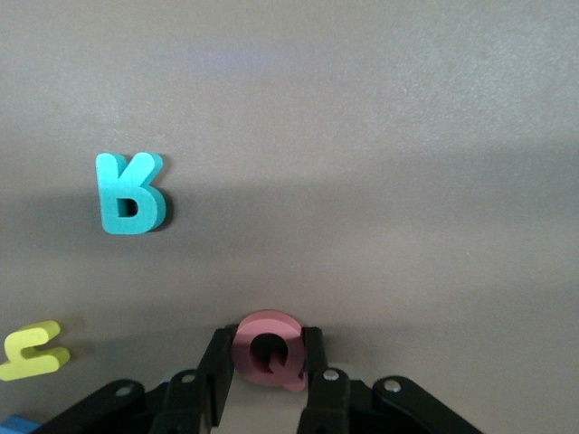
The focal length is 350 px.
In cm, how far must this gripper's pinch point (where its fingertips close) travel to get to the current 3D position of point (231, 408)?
3.5

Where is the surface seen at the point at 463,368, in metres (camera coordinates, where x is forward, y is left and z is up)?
(0.150, -0.074, -0.065)

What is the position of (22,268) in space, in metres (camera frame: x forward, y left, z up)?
(0.163, 0.127, -0.024)

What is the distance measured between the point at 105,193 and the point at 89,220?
0.021 m

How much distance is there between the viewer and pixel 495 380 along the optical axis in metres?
0.150

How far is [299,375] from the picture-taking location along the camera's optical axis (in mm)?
151

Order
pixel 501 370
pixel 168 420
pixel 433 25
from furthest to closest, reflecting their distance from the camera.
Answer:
pixel 501 370
pixel 433 25
pixel 168 420

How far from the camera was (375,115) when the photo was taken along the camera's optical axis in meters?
0.135

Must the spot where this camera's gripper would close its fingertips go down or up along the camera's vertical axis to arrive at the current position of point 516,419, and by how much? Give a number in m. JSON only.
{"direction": "down", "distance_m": 0.028}

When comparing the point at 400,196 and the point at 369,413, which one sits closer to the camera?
the point at 369,413

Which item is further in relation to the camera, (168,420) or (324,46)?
(324,46)

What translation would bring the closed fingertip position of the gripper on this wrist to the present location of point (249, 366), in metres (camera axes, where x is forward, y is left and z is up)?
(-0.015, 0.007, -0.004)

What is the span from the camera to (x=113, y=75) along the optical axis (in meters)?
0.142

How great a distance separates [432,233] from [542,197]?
0.043m

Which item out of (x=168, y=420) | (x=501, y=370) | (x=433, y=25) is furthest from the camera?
(x=501, y=370)

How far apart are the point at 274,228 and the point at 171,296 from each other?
0.057 m

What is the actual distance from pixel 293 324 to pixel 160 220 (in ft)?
0.234

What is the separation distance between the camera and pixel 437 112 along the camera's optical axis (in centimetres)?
13.3

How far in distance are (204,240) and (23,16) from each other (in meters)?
0.116

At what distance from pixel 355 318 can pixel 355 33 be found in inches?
4.53

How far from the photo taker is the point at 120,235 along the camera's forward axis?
15.5 cm

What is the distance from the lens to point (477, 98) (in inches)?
5.14

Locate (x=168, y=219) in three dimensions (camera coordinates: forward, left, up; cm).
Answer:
(15.1, 5.3, 0.0)

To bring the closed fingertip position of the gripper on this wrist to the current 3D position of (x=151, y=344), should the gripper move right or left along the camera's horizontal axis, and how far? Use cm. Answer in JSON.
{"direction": "left", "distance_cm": 5.5}

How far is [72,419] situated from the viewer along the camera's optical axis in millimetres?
96

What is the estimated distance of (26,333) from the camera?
0.524ft
